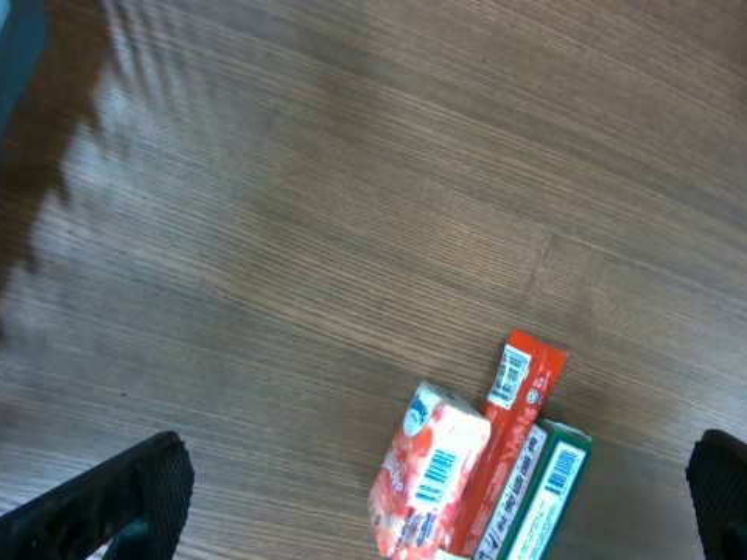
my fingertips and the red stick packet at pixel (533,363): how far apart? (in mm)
194 mm
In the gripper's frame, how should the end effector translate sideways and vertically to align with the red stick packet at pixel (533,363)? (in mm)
right by 50 mm / down by 93 mm
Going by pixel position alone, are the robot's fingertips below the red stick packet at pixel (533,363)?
yes
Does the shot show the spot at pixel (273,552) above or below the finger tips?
below
